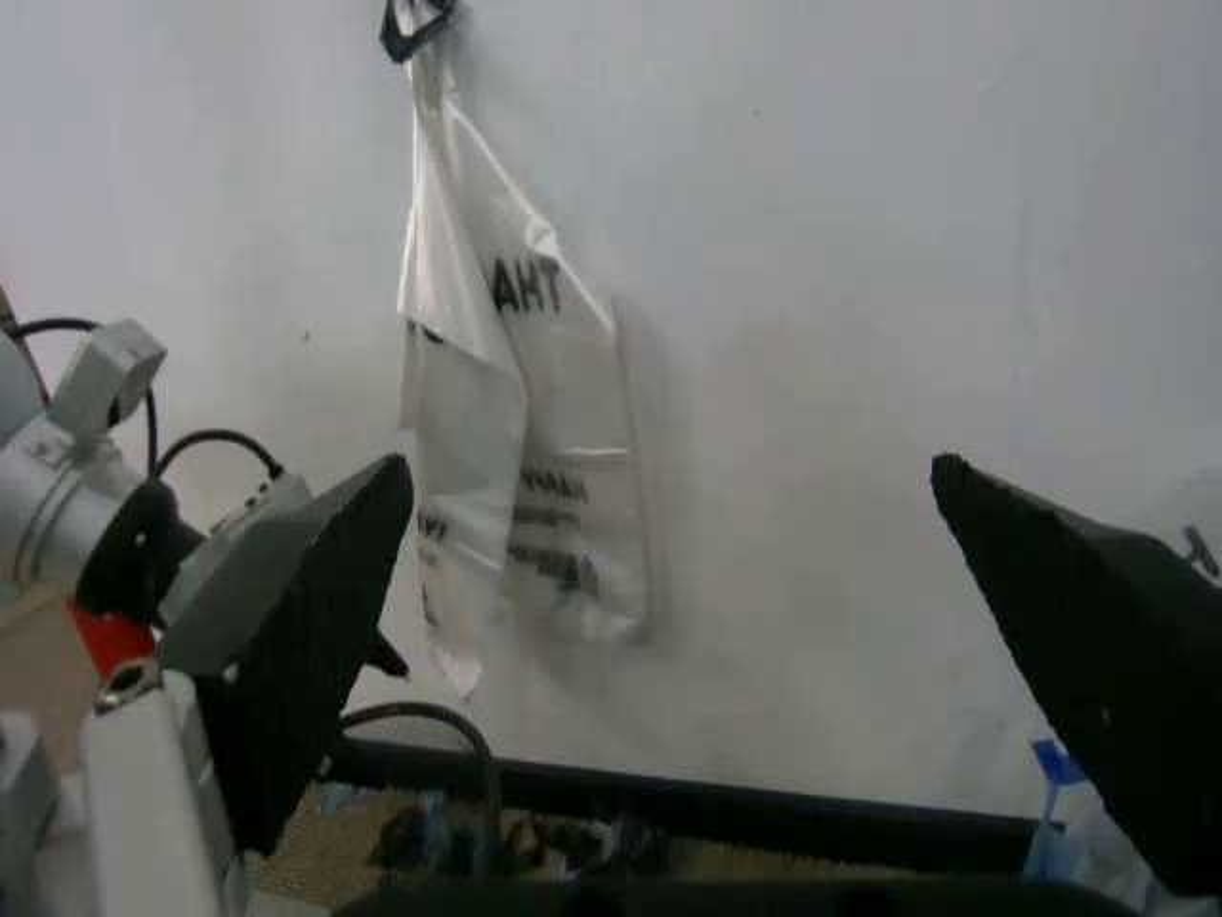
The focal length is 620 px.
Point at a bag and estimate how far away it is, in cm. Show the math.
Location: (516, 392)
Edges: (406, 373), (618, 349)
Size in pixels = sqrt((618 - 406)^2 + (373 - 349)^2) = 213 px
Real size ≈ 18.3 cm
Distance = focal length * real size / size in pixels = 620 * 18.3 / 213 = 53.3 cm
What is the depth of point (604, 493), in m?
0.531
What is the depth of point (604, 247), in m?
0.476
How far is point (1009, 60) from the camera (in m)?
0.350
